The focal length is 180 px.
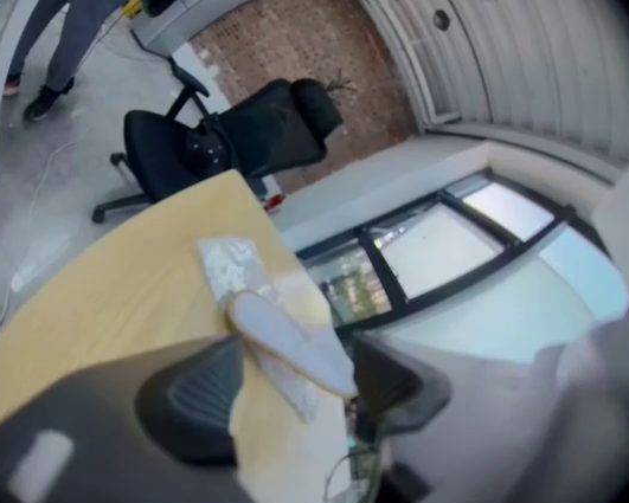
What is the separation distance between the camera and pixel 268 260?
0.39 m

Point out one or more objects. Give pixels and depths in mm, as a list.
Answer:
- slipper (284, 340): 251 mm

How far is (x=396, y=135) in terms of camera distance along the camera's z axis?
6.913 ft

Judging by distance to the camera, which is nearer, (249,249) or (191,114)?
(249,249)

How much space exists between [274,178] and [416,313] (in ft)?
7.40

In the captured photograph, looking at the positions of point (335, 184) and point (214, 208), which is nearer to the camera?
point (214, 208)

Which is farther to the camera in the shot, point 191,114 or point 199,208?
point 191,114

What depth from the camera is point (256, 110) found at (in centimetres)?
74.2

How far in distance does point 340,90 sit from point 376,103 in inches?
19.19

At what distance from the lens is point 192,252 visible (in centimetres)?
19.8

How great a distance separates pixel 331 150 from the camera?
7.125 feet

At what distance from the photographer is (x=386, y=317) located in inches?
34.17

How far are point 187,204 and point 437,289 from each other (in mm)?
1080

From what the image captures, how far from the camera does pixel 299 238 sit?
160.7 centimetres

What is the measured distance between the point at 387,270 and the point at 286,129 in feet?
3.36

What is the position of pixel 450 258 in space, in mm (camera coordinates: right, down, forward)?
(956, 53, 1110)

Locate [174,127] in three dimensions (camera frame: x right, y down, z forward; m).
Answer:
(-0.627, -0.574, 0.569)

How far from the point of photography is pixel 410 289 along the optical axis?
1127mm
